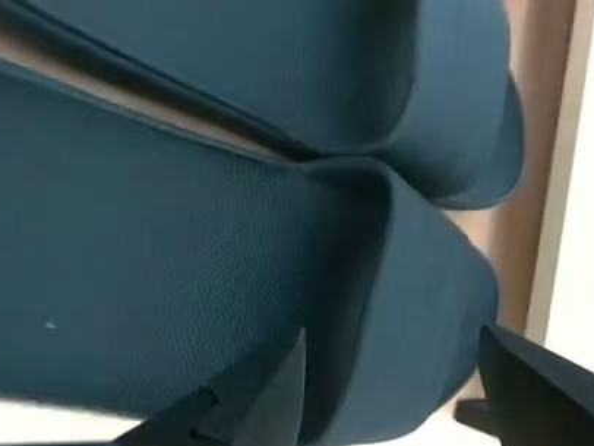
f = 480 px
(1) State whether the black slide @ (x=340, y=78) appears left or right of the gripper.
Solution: Left
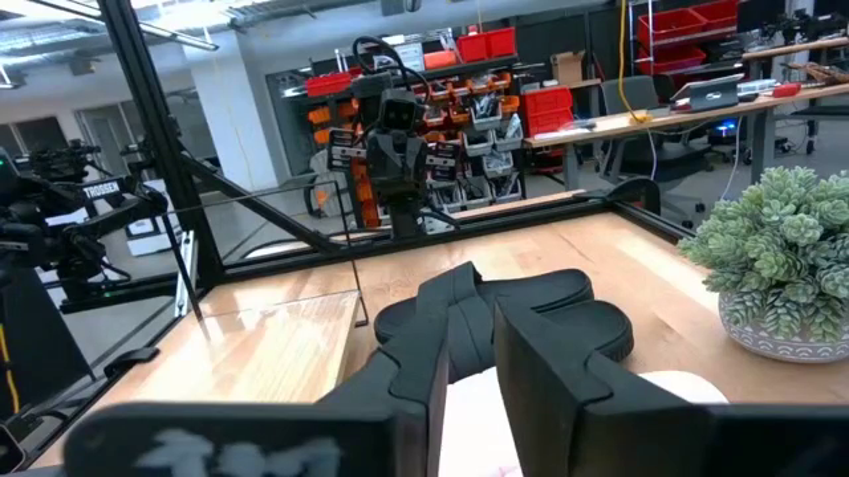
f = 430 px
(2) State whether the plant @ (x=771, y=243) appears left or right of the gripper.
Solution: Right
